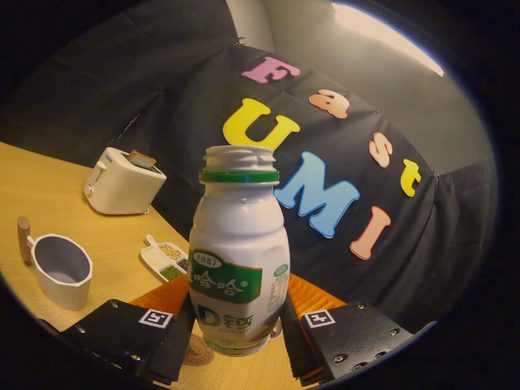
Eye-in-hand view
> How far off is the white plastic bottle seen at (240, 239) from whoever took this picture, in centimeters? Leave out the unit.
7.3
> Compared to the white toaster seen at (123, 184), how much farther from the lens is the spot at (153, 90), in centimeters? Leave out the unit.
48.7
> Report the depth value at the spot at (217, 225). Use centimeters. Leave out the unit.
7.4
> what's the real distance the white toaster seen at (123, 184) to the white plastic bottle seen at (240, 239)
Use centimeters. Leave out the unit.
46.8
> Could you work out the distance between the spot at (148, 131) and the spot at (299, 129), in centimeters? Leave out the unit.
83.5
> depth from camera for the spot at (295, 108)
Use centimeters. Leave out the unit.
84.0
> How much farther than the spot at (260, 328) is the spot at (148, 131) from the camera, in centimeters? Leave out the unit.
73.3
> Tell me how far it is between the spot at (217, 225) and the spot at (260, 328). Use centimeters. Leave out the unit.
8.2
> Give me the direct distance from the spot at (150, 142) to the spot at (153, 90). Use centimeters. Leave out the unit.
52.4
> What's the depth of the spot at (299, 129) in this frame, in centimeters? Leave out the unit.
81.7
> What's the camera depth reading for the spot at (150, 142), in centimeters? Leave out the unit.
80.0
